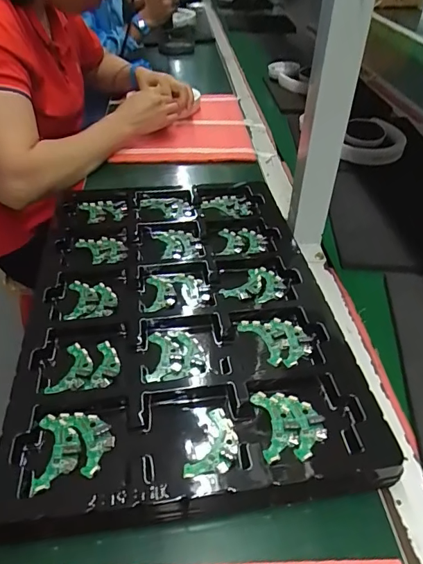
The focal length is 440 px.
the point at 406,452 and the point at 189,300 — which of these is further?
the point at 189,300

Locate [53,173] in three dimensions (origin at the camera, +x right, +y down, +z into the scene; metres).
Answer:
(-0.236, -0.163, 0.659)

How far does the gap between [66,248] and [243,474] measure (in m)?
0.346

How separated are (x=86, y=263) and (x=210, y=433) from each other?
0.271 m

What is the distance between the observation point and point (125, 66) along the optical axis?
0.935m

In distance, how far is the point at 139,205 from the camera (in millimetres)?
629

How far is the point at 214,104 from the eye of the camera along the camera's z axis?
958 mm

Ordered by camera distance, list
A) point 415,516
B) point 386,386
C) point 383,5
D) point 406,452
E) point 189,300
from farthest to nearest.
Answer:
point 383,5 > point 189,300 > point 386,386 > point 406,452 > point 415,516

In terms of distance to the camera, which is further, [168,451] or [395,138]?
[395,138]

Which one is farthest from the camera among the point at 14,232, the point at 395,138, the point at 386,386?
the point at 14,232

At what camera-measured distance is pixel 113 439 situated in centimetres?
35.0

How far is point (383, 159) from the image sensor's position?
772 millimetres

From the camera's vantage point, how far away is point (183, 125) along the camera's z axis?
878 millimetres

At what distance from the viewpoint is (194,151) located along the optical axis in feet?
2.604

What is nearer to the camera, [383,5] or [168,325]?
[168,325]

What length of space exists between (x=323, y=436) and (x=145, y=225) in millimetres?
342

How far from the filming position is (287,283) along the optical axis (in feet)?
1.636

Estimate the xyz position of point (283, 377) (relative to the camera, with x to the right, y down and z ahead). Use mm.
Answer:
(65, 87, 399)

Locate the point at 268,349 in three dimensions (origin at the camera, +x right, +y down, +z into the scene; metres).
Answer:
(0.056, 0.066, 0.429)

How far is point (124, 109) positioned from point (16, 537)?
675 mm

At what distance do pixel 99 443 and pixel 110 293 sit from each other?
0.179 m

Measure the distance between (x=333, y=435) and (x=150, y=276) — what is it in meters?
0.260

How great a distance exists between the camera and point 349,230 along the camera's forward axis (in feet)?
2.010
